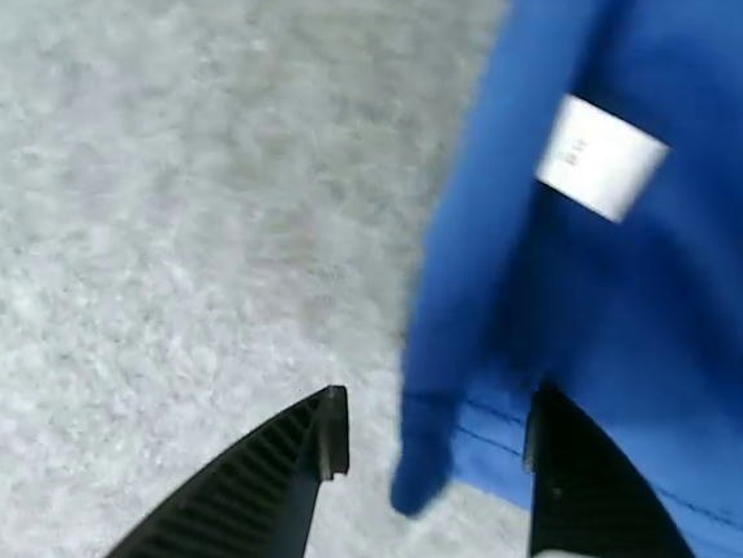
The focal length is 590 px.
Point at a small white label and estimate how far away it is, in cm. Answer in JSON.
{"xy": [600, 161], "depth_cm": 10.7}
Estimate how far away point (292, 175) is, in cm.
13.1
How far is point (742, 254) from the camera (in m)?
0.10
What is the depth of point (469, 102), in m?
0.12
